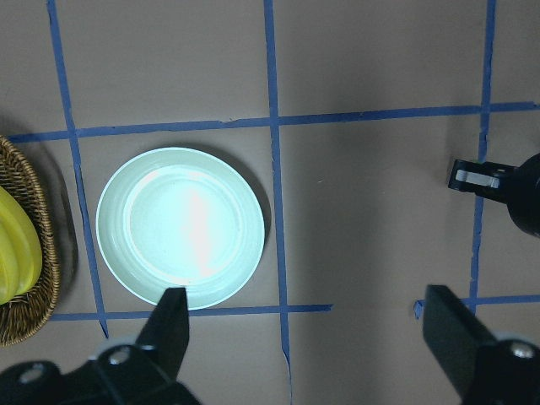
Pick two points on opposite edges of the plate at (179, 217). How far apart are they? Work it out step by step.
Physical size ≈ 19.7 cm
Opposite edges: (96, 228), (263, 228)
Size in the image = 263 - 96 = 167 px
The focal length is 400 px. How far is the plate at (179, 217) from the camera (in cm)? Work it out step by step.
Depth = focal length × physical size / size in the image = 400 × 19.7 / 167 = 47.2 cm
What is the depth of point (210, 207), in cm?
47.0
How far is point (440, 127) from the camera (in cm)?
44.9
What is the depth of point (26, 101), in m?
0.45
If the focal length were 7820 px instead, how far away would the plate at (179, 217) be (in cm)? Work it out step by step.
Depth = focal length × physical size / size in the image = 7820 × 19.7 / 167 = 922.5 cm
